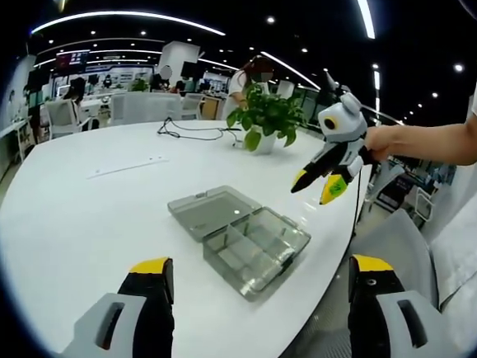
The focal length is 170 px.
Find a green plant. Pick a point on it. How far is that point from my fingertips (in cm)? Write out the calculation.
Where the fingertips would meet: pixel (264, 264), depth ≈ 11.6 cm
Green plant: pixel (278, 114), depth ≈ 66.3 cm
Ahead = object depth - fingertip depth = 66.3 - 11.6 = 54.7 cm
Right of the fingertips ≈ 7.3 cm
Down from the fingertips ≈ -33.8 cm
Total distance = sqrt(ahead^2 + right^2 + down^2) = sqrt(54.7^2 + 7.3^2 + (-33.8)^2) = 64.7 cm
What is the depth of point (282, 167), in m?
0.70
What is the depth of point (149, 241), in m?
0.24
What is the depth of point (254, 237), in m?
0.33
